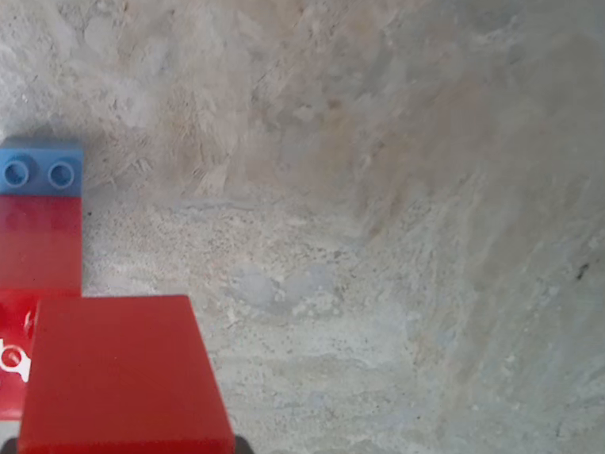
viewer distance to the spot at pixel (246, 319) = 24.3 centimetres
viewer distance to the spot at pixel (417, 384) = 28.5 centimetres
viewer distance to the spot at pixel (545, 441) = 32.1 centimetres
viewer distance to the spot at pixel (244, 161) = 22.1 centimetres
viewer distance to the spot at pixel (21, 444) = 7.6 centimetres
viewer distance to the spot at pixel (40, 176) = 17.3 centimetres
